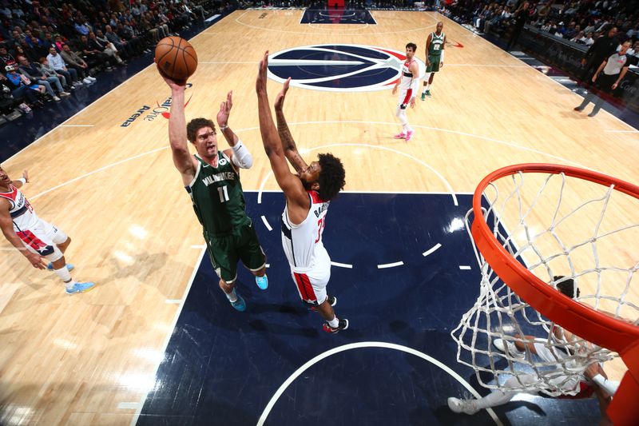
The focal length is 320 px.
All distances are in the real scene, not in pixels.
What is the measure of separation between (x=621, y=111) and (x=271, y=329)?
420 inches

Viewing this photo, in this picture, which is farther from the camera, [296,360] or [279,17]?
[279,17]

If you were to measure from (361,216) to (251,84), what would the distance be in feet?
21.9

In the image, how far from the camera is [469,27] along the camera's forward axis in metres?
17.2

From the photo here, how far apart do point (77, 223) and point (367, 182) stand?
472 centimetres

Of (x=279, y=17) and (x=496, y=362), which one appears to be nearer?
(x=496, y=362)

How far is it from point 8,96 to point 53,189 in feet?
15.6

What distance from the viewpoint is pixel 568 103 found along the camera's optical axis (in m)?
8.76

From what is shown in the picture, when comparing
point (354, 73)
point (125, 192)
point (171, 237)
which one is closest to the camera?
point (171, 237)

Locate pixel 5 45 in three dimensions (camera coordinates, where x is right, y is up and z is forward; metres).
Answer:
(-8.67, 4.62, 8.74)

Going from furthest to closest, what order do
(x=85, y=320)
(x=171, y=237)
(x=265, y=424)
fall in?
(x=171, y=237), (x=85, y=320), (x=265, y=424)

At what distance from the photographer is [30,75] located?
28.3 feet

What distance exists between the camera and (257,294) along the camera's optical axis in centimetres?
385

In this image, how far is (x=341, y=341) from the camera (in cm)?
339

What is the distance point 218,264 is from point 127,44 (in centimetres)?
1273

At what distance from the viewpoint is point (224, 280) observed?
10.7 ft

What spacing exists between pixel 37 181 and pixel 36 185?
177 millimetres

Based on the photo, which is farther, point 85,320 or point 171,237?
point 171,237

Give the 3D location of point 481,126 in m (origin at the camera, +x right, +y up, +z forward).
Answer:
(3.85, 2.05, 7.52)

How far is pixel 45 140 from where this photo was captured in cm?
702

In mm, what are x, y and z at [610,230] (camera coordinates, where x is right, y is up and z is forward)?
(4354, -263, 4727)

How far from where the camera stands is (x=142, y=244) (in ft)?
14.9

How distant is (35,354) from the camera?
3.32m
